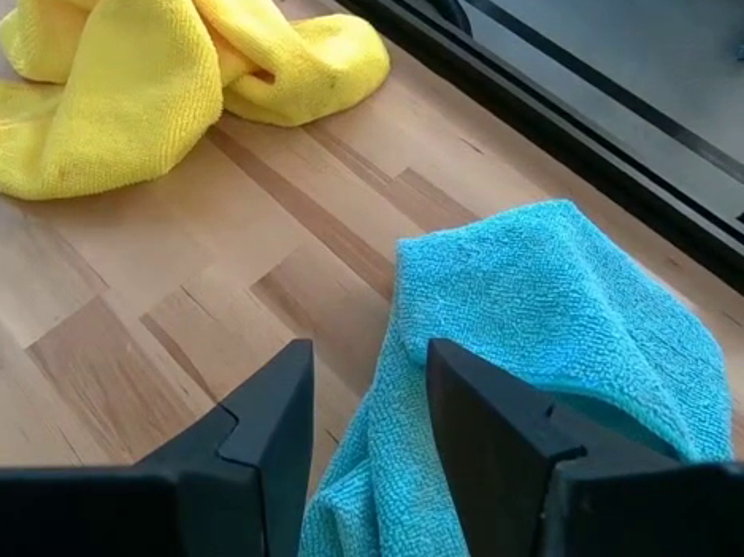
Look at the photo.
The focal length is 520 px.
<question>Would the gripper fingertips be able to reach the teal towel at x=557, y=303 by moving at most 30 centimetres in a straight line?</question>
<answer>yes</answer>
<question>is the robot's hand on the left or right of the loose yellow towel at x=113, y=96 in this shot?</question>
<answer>right</answer>
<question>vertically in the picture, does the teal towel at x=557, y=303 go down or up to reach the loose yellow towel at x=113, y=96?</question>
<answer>up</answer>
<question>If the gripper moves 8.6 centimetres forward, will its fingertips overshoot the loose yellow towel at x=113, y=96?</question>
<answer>no</answer>
